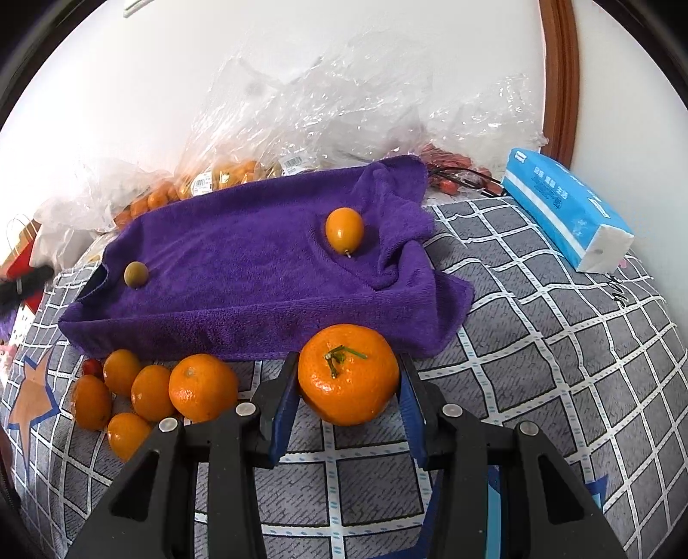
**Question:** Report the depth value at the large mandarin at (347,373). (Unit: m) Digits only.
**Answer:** 0.092

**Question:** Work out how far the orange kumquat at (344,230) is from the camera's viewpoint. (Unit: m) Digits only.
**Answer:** 0.198

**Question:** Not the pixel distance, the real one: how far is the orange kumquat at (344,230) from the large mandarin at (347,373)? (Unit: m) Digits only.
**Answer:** 0.130

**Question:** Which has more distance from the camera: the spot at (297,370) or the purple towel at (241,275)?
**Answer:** purple towel at (241,275)

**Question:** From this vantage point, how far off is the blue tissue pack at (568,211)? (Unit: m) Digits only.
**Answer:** 0.167

